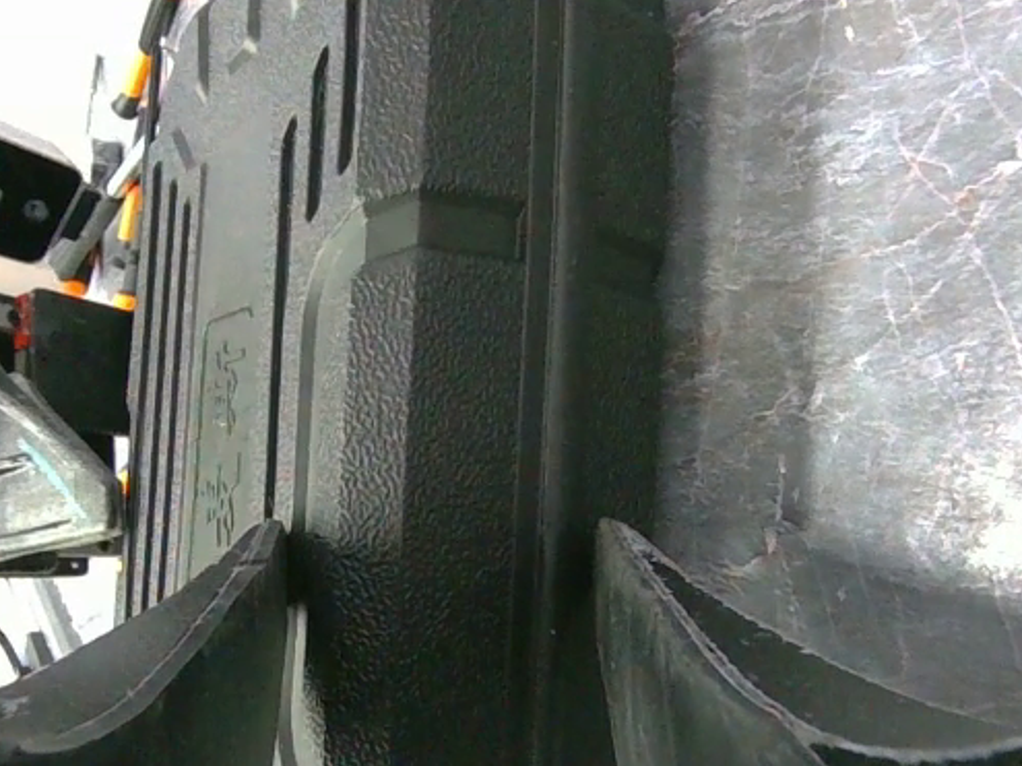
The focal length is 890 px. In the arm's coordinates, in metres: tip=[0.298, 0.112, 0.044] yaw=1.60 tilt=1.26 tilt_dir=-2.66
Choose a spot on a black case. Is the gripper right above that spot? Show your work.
Black case: at (397, 331)
Going straight down, the gripper lands at: (449, 541)
Gap right in the image ~ 0.010 m (as if seen from straight overhead; perspective puts the point's pixel left of the landing spot)
Gap up in the image ~ 0.032 m
Image right, in the arm's axes = (cos(yaw), sin(yaw)) = (cos(1.60), sin(1.60)) = (-0.029, 1.000)
Image up, in the arm's axes = (-sin(yaw), cos(yaw)) = (-1.000, -0.029)
Move = gap right * image right + gap up * image up = 0.010 * (-0.029, 1.000) + 0.032 * (-1.000, -0.029) = (-0.032, 0.009) m
Goal = tip + move = (0.298, 0.112) + (-0.032, 0.009) = (0.266, 0.121) m
Length of the move = sqrt((-0.032)**2 + 0.009**2) = 0.033 m
Lined up (within 0.02 m)? 0.033 >= 0.02, so no
